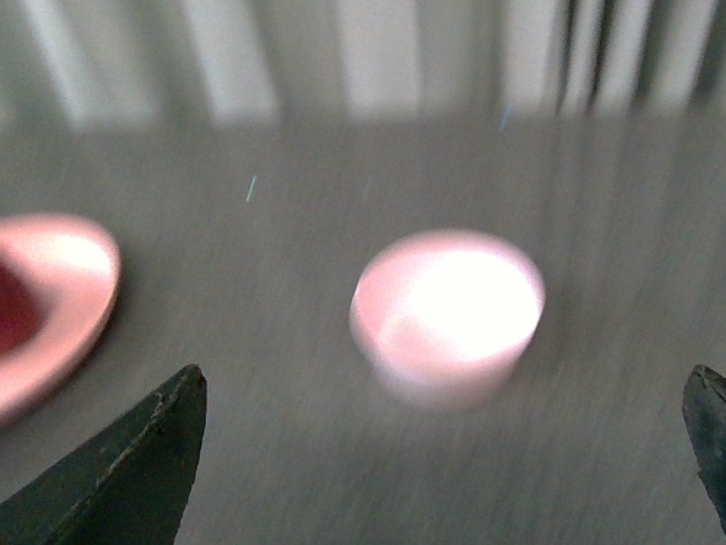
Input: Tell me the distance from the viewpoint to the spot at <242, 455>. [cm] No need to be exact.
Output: Measured from the camera, the spot at <242, 455> is 34 centimetres away.
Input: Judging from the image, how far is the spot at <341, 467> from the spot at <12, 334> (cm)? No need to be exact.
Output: Measured in 3D, the distance from the spot at <341, 467> to the spot at <12, 334> is 25 centimetres.
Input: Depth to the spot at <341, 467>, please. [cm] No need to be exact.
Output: The z-distance from the camera to the spot at <341, 467> is 33 centimetres.
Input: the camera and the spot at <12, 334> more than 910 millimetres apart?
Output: no
